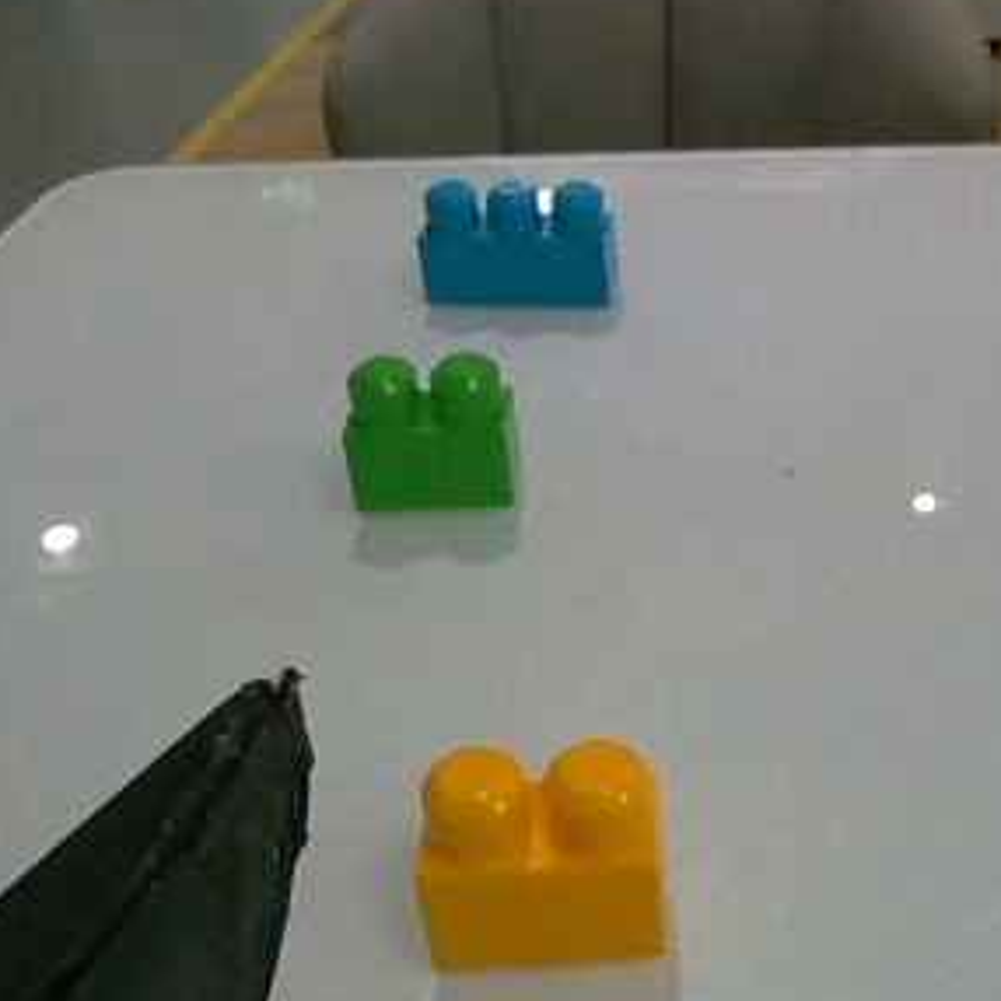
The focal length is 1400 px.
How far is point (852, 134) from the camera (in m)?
1.00
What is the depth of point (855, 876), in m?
0.40
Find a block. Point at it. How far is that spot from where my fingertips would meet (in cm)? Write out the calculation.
Where the fingertips would meet: at (833, 658), depth: about 10.2 cm
Block: at (537, 859), depth: about 35.6 cm
Ahead = object depth - fingertip depth = 35.6 - 10.2 = 25.4 cm
Right of the fingertips: about -5.3 cm
Down from the fingertips: about 10.5 cm
Straight-line distance = sqrt(ahead^2 + right^2 + down^2) = sqrt(25.4^2 + (-5.3)^2 + 10.5^2) = 28.0 cm
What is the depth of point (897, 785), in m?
0.43
